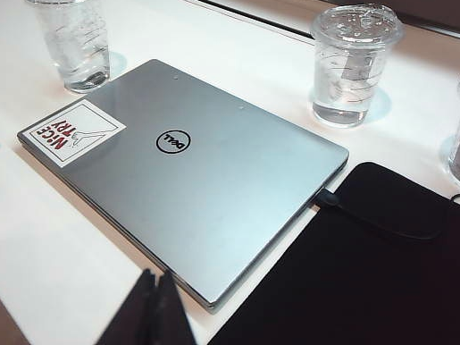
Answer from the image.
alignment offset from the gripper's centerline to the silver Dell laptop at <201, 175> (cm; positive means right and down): [0.8, 18.3]
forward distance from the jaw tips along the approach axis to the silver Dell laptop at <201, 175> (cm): 27.7
